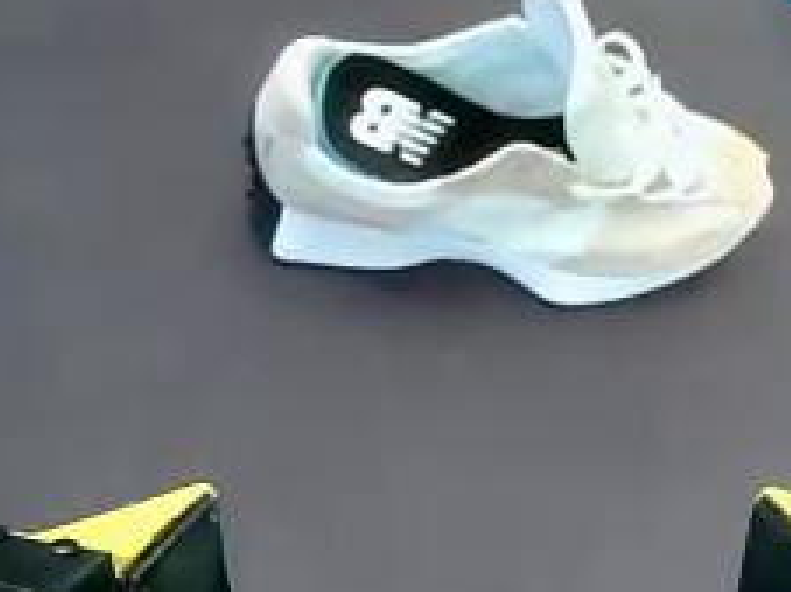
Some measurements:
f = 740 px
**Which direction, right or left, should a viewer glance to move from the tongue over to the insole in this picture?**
Left

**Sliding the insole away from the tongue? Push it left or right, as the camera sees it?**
Left

